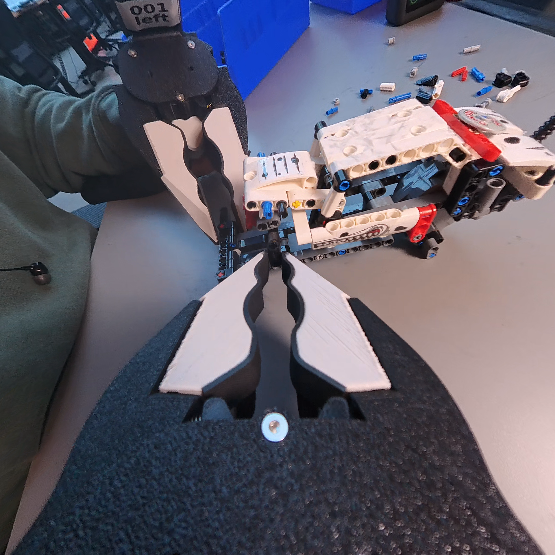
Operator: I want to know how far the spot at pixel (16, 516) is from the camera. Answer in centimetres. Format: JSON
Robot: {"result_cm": 15.9}
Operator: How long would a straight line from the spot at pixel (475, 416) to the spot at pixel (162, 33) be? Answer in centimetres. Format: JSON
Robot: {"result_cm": 32.7}
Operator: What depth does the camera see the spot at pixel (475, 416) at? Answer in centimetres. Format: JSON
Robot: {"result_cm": 12.4}
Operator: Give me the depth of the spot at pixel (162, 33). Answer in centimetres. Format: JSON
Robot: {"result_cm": 17.7}
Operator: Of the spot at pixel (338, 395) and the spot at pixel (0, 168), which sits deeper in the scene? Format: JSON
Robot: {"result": "spot at pixel (0, 168)"}
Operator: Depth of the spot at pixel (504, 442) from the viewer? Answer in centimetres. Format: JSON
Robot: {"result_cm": 11.6}
